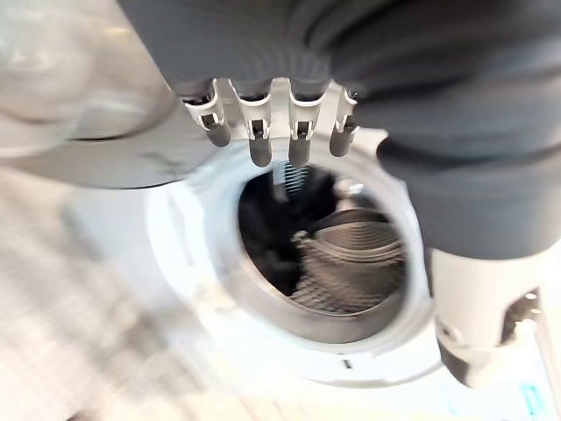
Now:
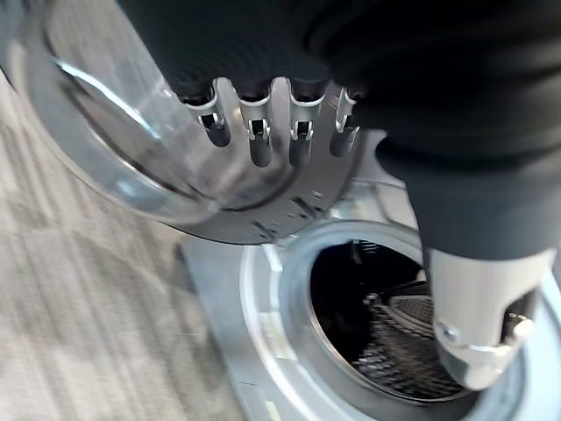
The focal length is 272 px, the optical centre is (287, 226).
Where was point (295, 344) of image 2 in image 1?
[233, 290]
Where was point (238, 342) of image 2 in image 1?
[167, 303]
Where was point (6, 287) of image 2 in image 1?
out of view
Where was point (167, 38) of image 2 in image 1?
on the gripper
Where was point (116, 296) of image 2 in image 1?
out of view
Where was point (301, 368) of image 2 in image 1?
[242, 312]
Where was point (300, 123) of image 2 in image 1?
on the gripper
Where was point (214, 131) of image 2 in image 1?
on the gripper
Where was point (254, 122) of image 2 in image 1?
on the gripper
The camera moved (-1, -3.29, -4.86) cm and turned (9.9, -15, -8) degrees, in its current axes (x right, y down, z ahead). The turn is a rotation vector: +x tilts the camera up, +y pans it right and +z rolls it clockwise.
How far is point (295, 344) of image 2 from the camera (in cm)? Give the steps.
Same point in image 1: (233, 290)
Lens distortion: small
With the camera's turn undone = (233, 290) rotated by (-9.9, 15, 8) degrees = (292, 337)
Disparity in y = 337 - 344 = -7 px, too small to triangulate
Estimated depth ≈ 48.7 cm
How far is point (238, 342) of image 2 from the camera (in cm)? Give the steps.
Same point in image 1: (167, 303)
Lens distortion: small
With the camera's turn undone = (167, 303) rotated by (-9.9, 15, 8) degrees = (228, 335)
Disparity in x = 228 - 238 = -10 px
Pixels from centre = 228 - 287 = -59 px
Depth = (focal length · move right - pixels from centre · move ahead) / disparity = (272 · (-1) - (-59) · (-4.86)) / (-10) = (-272 - 286.74) / (-10) = -558.74 / (-10) = 55.9 cm
